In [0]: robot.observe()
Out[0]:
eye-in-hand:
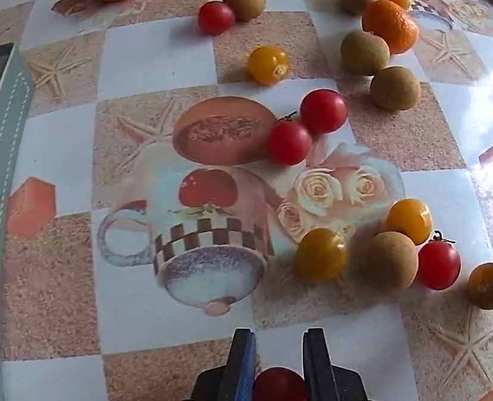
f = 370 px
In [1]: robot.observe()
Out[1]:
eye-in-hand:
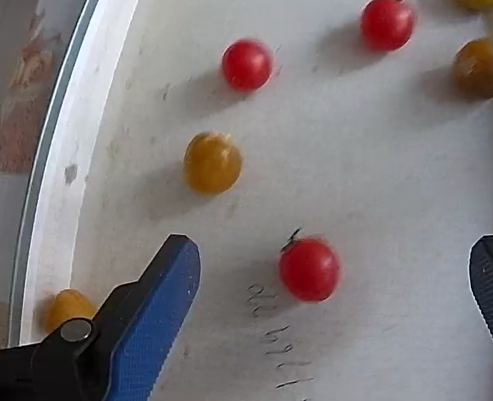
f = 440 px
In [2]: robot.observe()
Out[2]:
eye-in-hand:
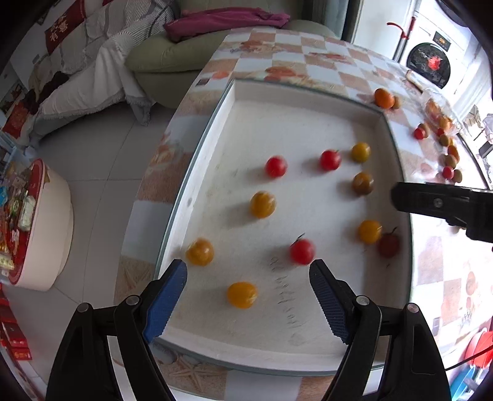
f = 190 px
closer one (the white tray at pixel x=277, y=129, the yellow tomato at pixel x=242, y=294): yellow tomato
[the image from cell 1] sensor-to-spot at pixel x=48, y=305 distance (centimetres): 16.4
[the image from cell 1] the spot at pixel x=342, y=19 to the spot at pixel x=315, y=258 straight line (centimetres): 10.2
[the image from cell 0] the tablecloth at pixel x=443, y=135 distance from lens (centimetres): 19.0
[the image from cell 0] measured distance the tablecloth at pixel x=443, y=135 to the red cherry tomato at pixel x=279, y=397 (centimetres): 16.9
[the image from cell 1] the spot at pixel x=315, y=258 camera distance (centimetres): 13.8
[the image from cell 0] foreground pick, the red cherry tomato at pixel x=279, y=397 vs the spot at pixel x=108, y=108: red cherry tomato at pixel x=279, y=397
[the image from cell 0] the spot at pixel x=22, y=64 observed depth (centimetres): 16.3
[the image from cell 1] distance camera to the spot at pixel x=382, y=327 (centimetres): 14.3
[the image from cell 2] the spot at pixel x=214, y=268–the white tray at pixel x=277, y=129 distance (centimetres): 16.4
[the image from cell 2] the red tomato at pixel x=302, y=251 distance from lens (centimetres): 13.8
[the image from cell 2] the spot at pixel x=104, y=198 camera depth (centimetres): 83.1
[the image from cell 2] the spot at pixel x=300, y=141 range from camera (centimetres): 19.8
